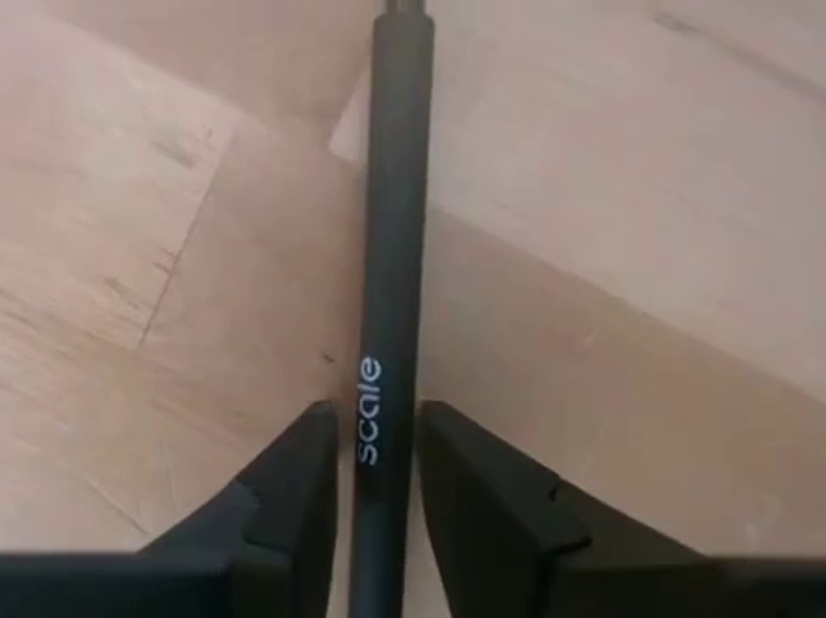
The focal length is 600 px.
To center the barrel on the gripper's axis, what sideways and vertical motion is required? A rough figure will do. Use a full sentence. Pointing the fingers straight at the barrel calls for a shift of 0 cm left and 1 cm up.
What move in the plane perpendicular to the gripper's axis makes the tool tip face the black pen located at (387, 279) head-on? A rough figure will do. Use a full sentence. To point right at the black pen, I need to shift 0 cm left and 3 cm up.
